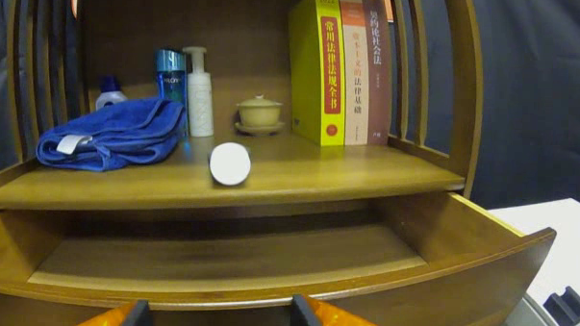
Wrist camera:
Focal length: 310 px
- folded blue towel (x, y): (113, 135)
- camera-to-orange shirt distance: not in view
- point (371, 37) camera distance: 0.475 m
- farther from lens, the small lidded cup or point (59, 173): the small lidded cup
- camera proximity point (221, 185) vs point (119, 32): point (221, 185)
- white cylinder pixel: (230, 163)
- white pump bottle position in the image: (199, 93)
